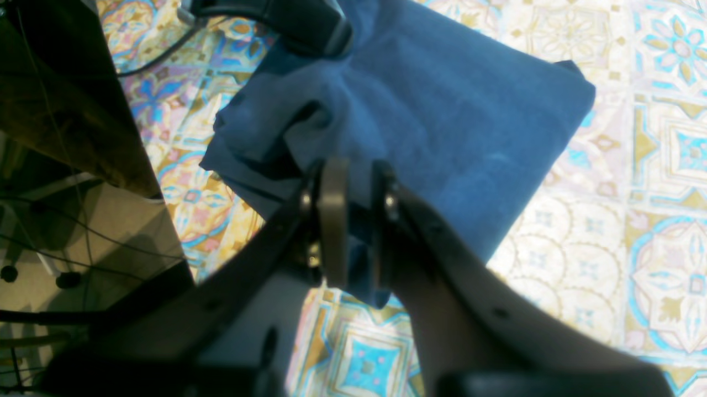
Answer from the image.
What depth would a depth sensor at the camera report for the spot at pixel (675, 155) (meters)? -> Around 0.199 metres.
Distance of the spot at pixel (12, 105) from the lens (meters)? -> The depth is 0.616 metres.
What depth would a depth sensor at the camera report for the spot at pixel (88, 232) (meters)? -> I'd estimate 1.172 metres.
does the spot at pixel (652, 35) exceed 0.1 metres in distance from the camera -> Yes.
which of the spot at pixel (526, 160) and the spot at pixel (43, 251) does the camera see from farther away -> It's the spot at pixel (43, 251).
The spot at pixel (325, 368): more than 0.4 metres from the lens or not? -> No.
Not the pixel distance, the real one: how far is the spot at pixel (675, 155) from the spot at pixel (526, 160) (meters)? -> ~0.099 metres
